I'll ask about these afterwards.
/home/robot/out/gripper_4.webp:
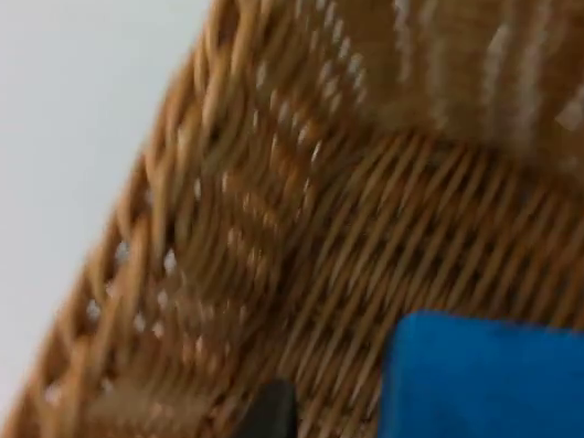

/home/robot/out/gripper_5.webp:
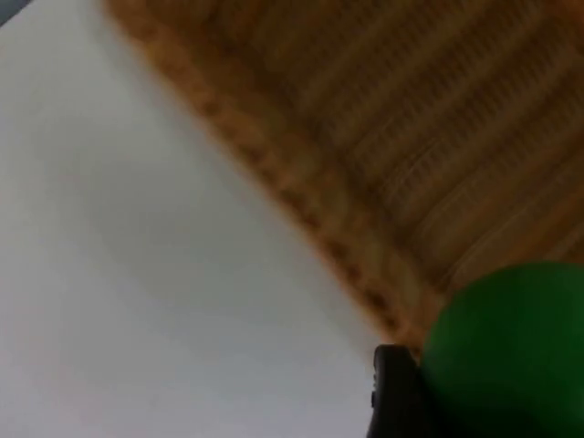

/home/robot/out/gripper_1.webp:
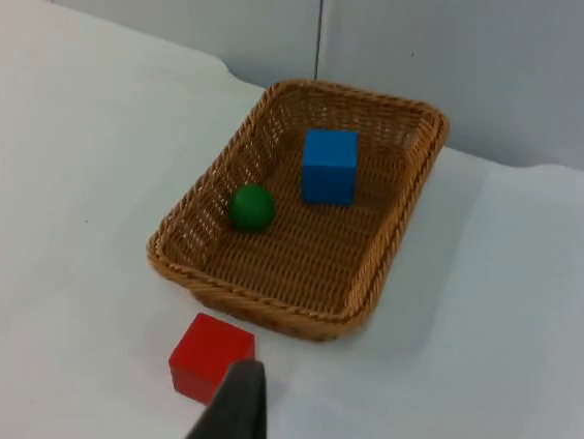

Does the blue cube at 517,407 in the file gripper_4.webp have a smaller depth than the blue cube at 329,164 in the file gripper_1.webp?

yes

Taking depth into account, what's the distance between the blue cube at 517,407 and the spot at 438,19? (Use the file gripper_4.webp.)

approximately 3.8 inches

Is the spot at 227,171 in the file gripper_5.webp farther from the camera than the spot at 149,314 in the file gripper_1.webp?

no

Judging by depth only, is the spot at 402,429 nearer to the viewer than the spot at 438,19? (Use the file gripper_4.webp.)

yes

